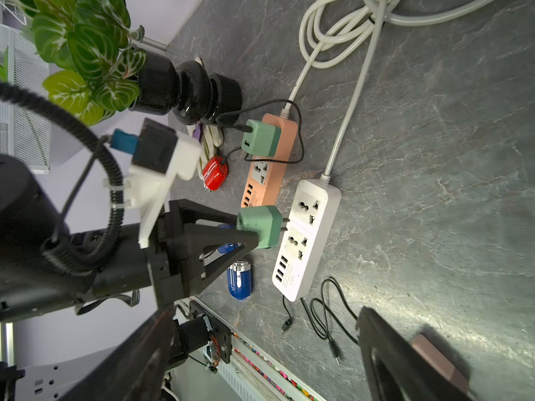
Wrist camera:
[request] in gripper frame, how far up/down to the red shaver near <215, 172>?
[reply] 8.1 cm down
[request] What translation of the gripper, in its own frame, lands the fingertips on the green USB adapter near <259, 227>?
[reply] 0.4 cm to the left, 4.4 cm down and 13.2 cm forward
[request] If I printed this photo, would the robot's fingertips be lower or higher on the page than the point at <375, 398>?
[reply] higher
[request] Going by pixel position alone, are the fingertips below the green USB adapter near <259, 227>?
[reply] yes
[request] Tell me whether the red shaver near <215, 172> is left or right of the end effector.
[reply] left
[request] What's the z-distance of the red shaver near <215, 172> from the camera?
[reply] ~46.4 cm
